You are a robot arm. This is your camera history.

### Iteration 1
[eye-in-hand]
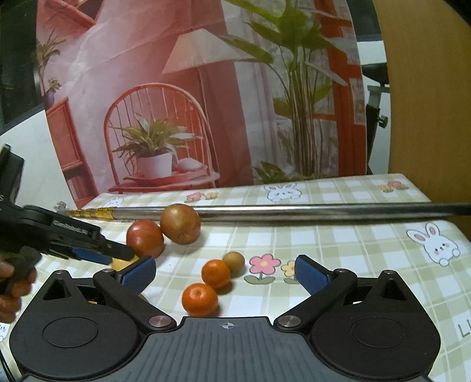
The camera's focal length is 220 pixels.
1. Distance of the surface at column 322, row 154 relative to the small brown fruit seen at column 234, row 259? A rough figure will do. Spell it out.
Five hundred nine millimetres
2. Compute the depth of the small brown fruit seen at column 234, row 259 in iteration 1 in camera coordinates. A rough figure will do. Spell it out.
Two hundred sixty-four millimetres

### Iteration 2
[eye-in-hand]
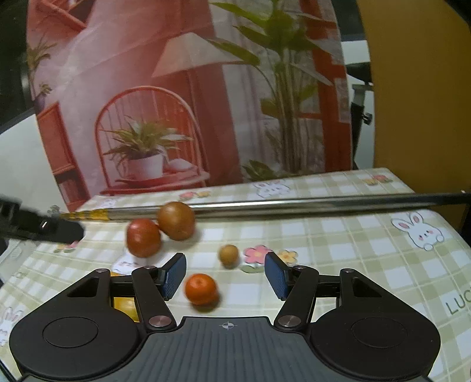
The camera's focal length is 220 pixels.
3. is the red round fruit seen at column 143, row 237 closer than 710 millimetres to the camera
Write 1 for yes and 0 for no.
1
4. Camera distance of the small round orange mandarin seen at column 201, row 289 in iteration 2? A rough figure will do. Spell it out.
Two hundred thirty millimetres
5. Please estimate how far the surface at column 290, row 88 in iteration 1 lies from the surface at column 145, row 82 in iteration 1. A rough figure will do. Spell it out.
Four hundred fifty-one millimetres
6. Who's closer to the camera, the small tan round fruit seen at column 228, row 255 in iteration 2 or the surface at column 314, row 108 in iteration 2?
The small tan round fruit seen at column 228, row 255 in iteration 2
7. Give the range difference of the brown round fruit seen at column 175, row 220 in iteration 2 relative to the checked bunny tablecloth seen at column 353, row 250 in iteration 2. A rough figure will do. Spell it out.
Seventy-four millimetres
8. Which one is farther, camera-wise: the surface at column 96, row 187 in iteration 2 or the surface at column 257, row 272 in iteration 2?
The surface at column 96, row 187 in iteration 2
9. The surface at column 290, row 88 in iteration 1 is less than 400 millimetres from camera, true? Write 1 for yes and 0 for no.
0
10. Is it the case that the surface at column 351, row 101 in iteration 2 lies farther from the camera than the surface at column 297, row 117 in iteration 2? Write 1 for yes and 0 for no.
1
